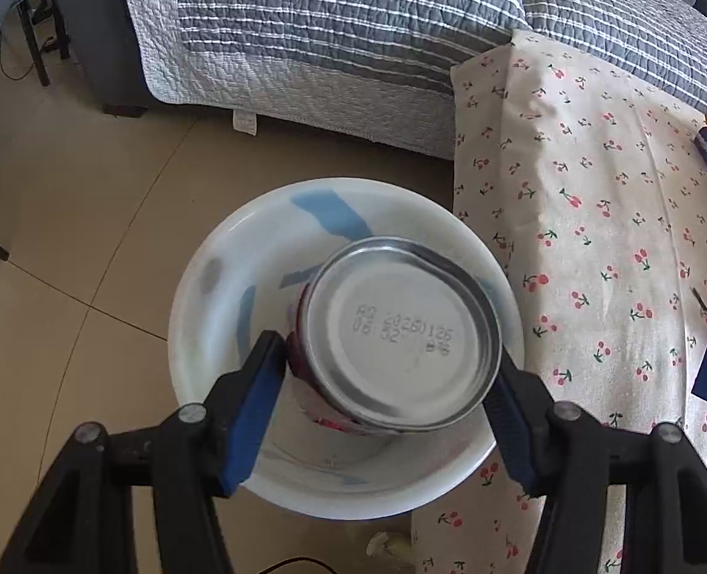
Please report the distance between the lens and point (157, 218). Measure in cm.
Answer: 55.7 centimetres, roughly.
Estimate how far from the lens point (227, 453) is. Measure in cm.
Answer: Point (227, 453) sits about 7.0 centimetres away.
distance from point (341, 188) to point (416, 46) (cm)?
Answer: approx 27.3 centimetres
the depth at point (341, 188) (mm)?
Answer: It's roughly 220 millimetres from the lens.
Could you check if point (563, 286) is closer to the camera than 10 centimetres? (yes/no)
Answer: no
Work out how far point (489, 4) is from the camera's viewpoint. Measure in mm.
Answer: 302 millimetres, roughly.
